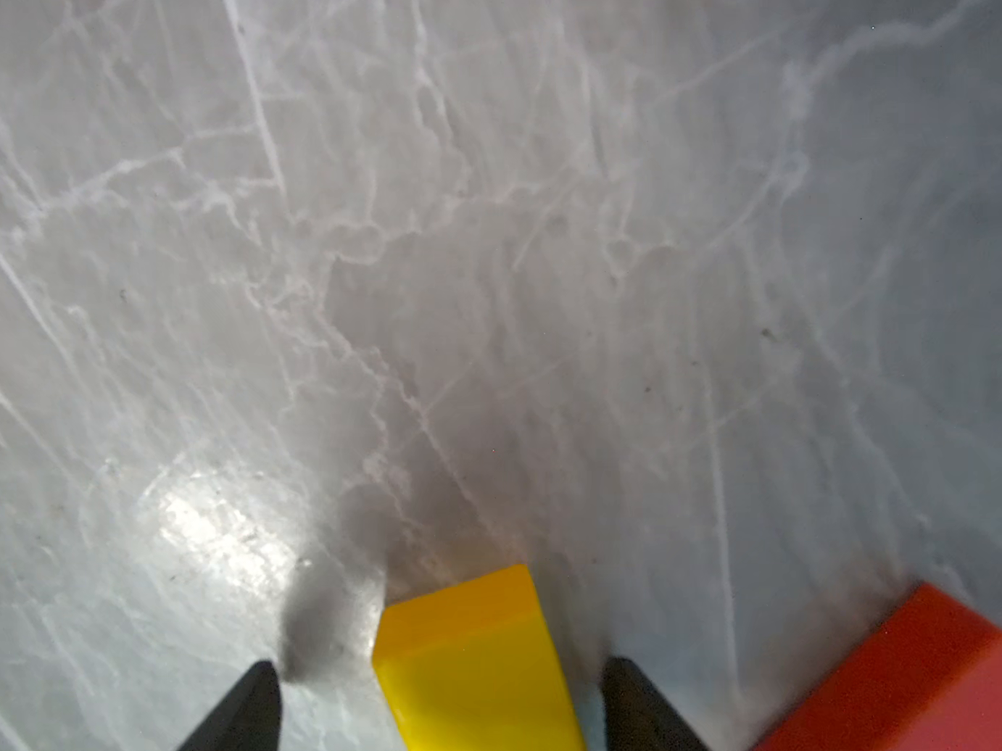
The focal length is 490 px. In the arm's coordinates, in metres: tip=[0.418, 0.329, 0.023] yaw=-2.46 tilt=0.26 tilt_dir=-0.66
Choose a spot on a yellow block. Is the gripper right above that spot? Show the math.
Yellow block: pixel (485, 707)
Spot straight below the gripper: (437, 685)
Error right in the picture ≈ 0.009 m
Error up in the picture ≈ 0.006 m (measured in the arm's xy plane; from this camera angle, the point appears below the landing spot)
Picture right, in the arm's axes = (cos(yaw), sin(yaw)) = (cos(-2.46), sin(-2.46)) = (-0.777, -0.630)
Picture up, in the arm's axes = (-sin(yaw), cos(yaw)) = (0.630, -0.777)
Move = error right · picture right + error up · picture up = 0.009 · (-0.777, -0.630) + 0.006 · (0.630, -0.777) = (-0.003, -0.010) m
Target = tip + move = (0.418, 0.329) + (-0.003, -0.010) = (0.415, 0.319) m
Length of the move = √((-0.003)² + (-0.010)²) = 0.010 m
Lined up (within 0.02 m)? 0.010 < 0.02, so yes
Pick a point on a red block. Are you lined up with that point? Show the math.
Red block: pixel (922, 722)
Spot straight below the gripper: (437, 685)
Error right in the picture ≈ 0.080 m
Error up in the picture ≈ 0.006 m (measured in the arm's xy plane; from this camera angle, the point appears below the landing spot)
Picture right, in the arm's axes = (cos(yaw), sin(yaw)) = (cos(-2.46), sin(-2.46)) = (-0.777, -0.630)
Picture up, in the arm's axes = (-sin(yaw), cos(yaw)) = (0.630, -0.777)
Move = error right · picture right + error up · picture up = 0.080 · (-0.777, -0.630) + 0.006 · (0.630, -0.777) = (-0.058, -0.055) m
Target = tip + move = (0.418, 0.329) + (-0.058, -0.055) = (0.360, 0.274) m
Length of the move = √((-0.058)² + (-0.055)²) = 0.080 m
Lined up (within 0.02 m)? 0.080 ≥ 0.02, so no
